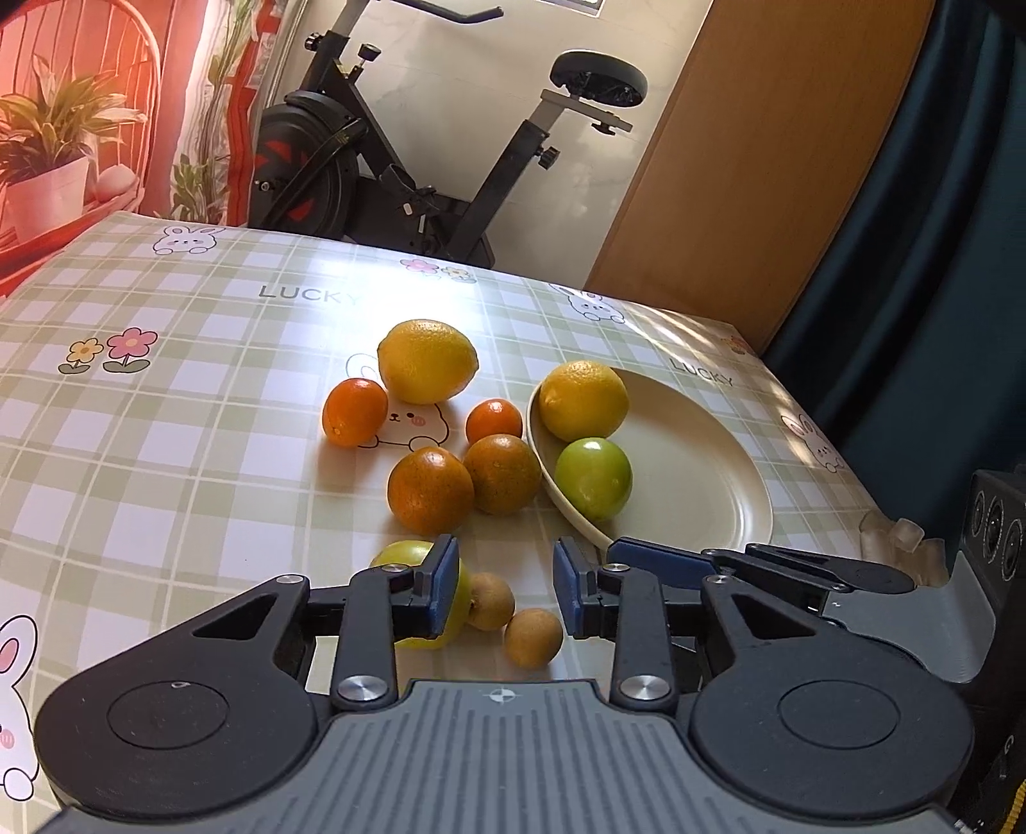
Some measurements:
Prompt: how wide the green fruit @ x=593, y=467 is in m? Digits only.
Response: 0.046

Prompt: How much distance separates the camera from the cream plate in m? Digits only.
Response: 0.329

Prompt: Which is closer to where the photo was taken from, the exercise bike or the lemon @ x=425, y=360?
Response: lemon

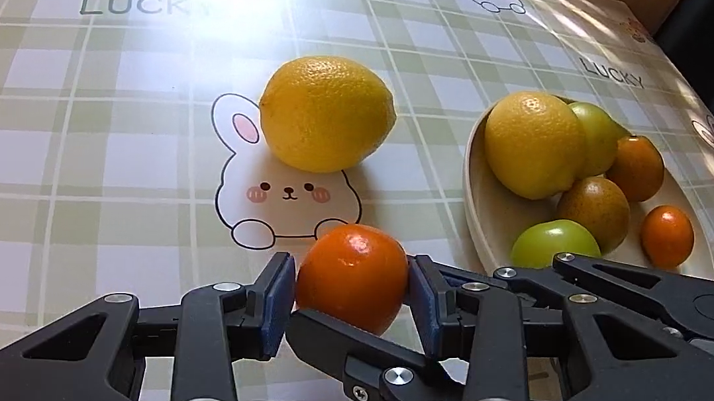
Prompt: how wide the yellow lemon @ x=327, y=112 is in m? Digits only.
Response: 0.061

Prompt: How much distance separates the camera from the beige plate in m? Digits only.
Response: 0.250

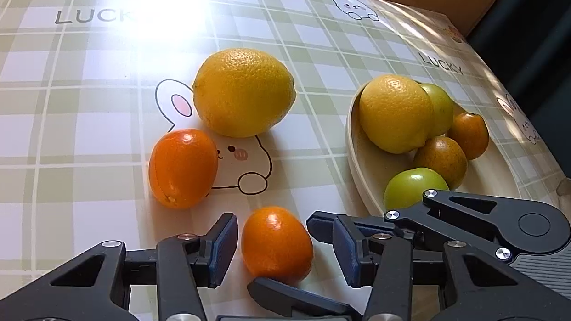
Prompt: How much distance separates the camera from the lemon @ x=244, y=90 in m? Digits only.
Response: 0.185

